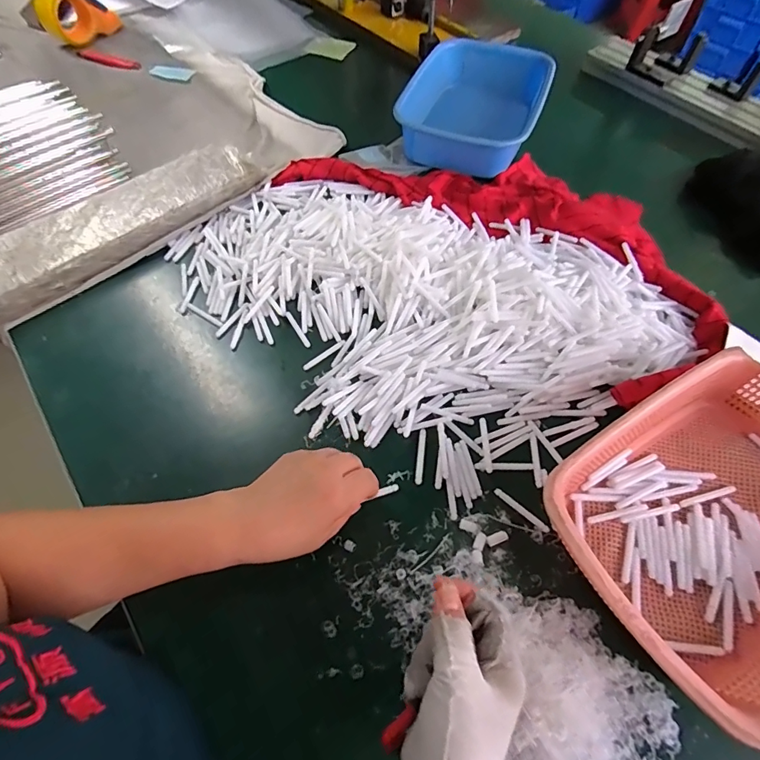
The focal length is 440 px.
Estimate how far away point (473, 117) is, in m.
0.681
